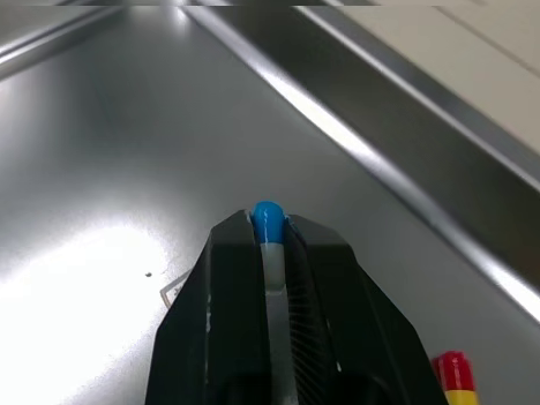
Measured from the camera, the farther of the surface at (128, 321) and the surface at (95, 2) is the surface at (95, 2).
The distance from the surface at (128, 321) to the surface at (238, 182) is 6 centimeters.
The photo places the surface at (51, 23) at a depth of 17 centimeters.
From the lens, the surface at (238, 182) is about 15 centimeters away.
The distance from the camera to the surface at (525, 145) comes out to 15 centimeters.
